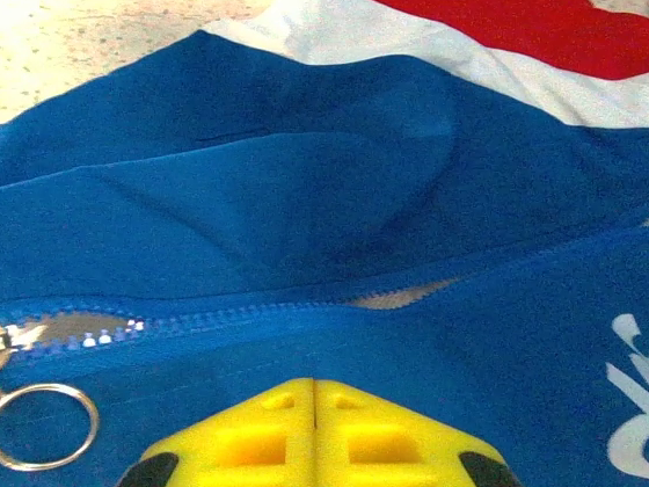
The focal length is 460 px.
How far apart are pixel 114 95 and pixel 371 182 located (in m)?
0.130

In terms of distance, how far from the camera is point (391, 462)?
7.4 centimetres

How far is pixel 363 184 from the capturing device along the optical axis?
0.208 meters

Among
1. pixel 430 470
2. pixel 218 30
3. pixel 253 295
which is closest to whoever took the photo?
pixel 430 470

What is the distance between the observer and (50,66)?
24.3 cm

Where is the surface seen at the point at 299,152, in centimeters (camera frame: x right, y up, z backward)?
(-1.1, 4.0, -20.0)

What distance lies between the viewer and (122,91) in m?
0.213

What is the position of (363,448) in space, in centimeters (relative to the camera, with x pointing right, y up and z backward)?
(0.6, -3.3, -7.3)

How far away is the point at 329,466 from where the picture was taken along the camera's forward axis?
61 mm

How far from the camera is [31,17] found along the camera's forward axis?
25.2cm

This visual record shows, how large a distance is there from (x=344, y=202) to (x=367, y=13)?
11.3 centimetres

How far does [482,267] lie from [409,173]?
2.39 inches

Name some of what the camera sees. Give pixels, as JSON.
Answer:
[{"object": "jacket", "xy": [286, 184]}]

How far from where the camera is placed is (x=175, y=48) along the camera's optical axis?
225 millimetres

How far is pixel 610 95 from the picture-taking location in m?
0.264

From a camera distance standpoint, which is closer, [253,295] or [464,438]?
[464,438]

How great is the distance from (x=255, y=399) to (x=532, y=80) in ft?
0.822

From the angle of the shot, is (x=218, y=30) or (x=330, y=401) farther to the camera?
(x=218, y=30)
